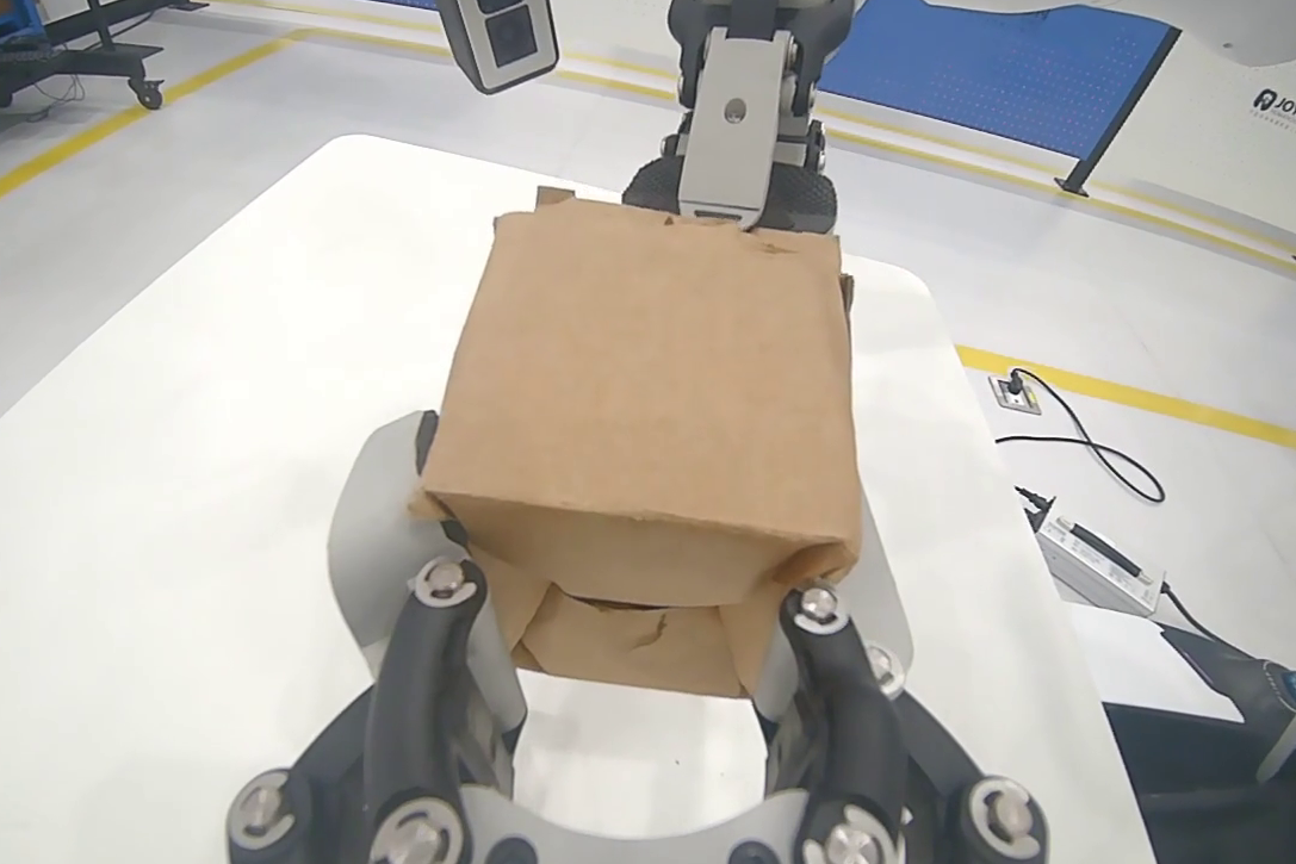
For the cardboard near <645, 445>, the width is seventy-two millimetres.
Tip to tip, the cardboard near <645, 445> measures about one hundred five millimetres.
